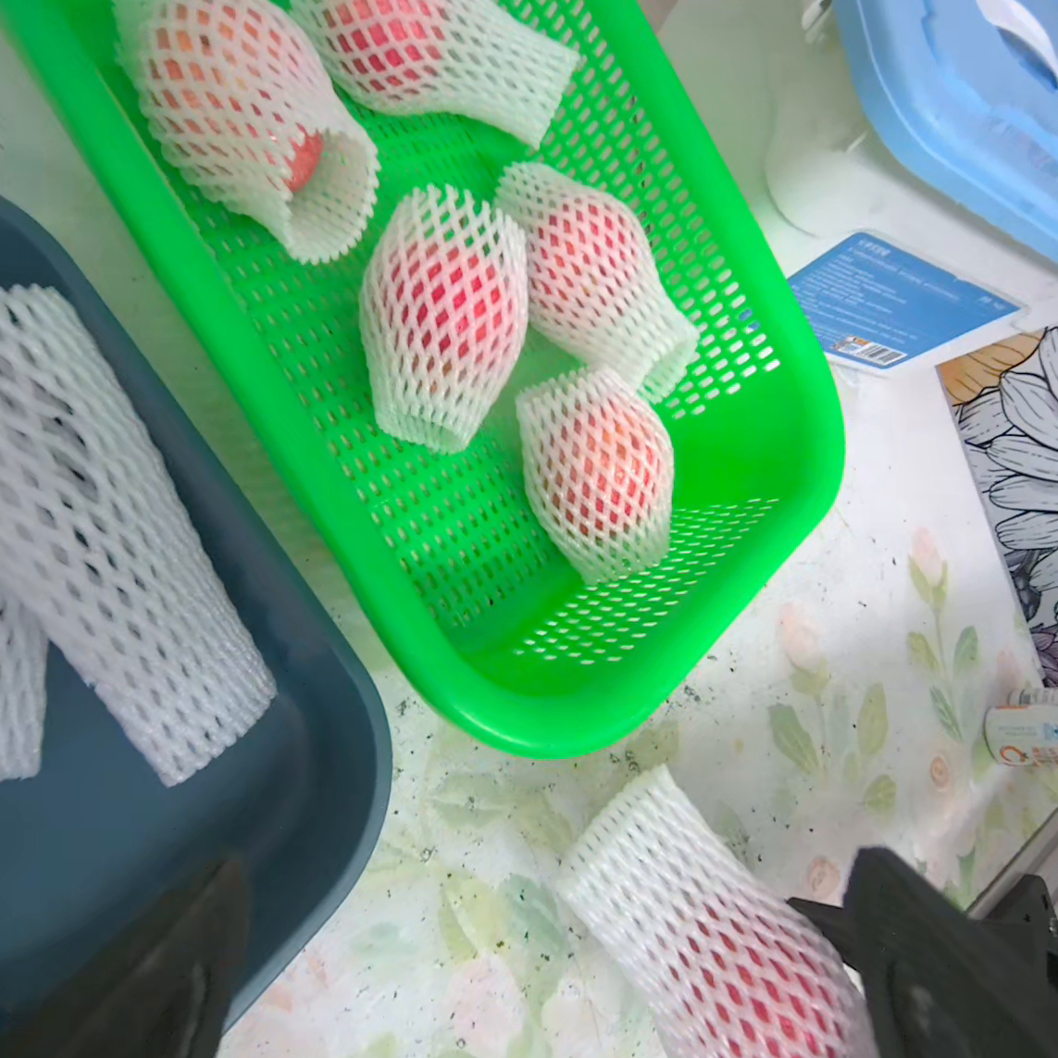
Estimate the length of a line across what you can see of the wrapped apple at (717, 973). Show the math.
Actual size: about 6.3 cm
Edge pixels: (654, 1015), (804, 916)
Apparent size = sqrt((804 - 654)^2 + (1015 - 916)^2) = 180 px
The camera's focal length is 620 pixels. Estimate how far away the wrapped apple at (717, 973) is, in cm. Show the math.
Depth = focal length * actual size / apparent size = 620 * 6.3 / 180 = 21.7 cm
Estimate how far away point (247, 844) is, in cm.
23.0
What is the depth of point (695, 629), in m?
0.24
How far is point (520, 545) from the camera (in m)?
0.31
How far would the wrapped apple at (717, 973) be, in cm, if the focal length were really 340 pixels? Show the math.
Depth = focal length * actual size / apparent size = 340 * 6.3 / 180 = 11.9 cm
